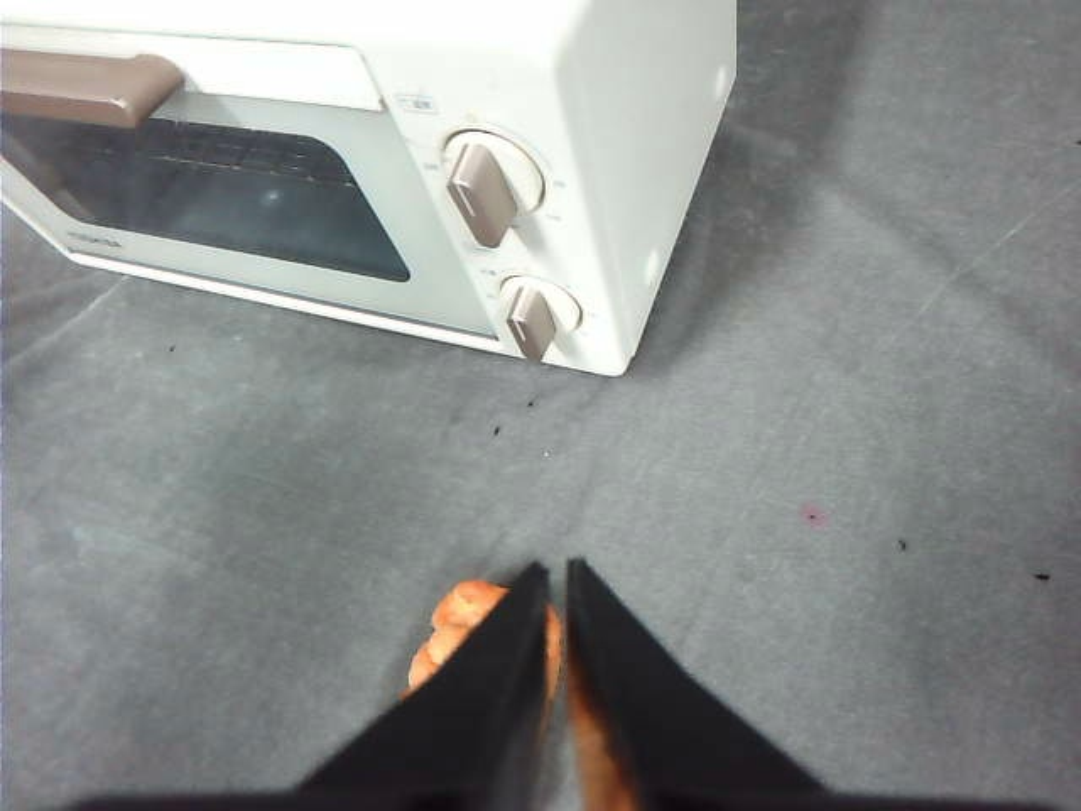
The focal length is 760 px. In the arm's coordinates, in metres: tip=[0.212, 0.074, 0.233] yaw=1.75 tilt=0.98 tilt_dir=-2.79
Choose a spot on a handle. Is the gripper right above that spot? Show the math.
Handle: at (110, 92)
Going straight down, the gripper lands at: (685, 780)
Error right in the picture ≈ -0.157 m
Error up in the picture ≈ 0.186 m
Picture right, in the arm's axes = (cos(yaw), sin(yaw)) = (cos(1.75), sin(1.75)) = (-0.178, 0.984)
Picture up, in the arm's axes = (-sin(yaw), cos(yaw)) = (-0.984, -0.178)
Move = error right × picture right + error up × picture up = -0.157 × (-0.178, 0.984) + 0.186 × (-0.984, -0.178) = (-0.155, -0.188) m
Goal = tip + move = (0.212, 0.074) + (-0.155, -0.188) = (0.057, -0.114) m
Distance to move = √((-0.155)² + (-0.188)²) = 0.244 m
Lined up (within 0.02 m)? 0.244 ≥ 0.02, so no
